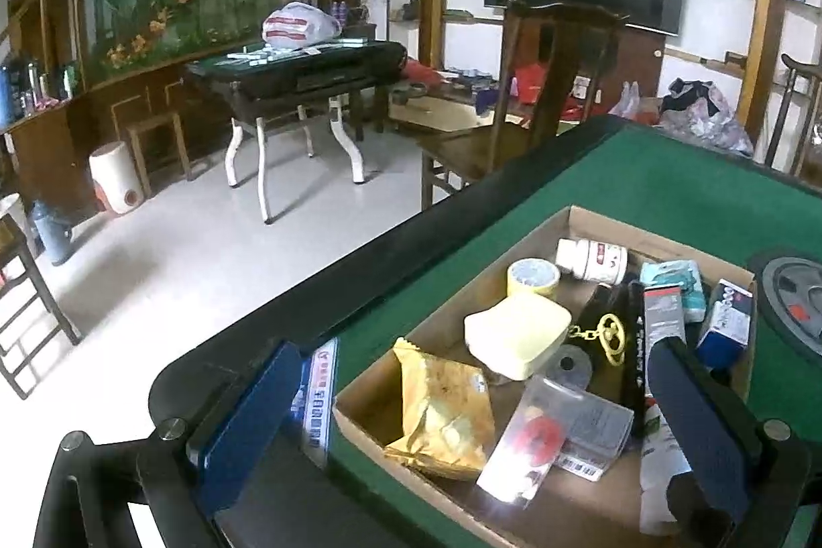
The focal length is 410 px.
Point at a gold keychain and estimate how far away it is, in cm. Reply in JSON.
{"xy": [606, 337], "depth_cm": 25.1}
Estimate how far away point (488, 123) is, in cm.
219.4
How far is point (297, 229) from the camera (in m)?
1.63
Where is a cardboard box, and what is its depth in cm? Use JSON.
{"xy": [448, 320], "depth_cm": 25.9}
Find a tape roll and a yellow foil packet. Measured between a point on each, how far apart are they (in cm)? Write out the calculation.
Tape roll: at (534, 280), depth ≈ 28.1 cm
Yellow foil packet: at (445, 414), depth ≈ 17.9 cm
Offset in the image plane ≈ 7.6 cm
Depth offset = 28.1 − 17.9 = 10.2 cm
Distance = √(offset in the image plane² + depth offset²) = √(7.6² + 10.2²) = 12.7 cm
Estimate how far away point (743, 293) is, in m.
0.27
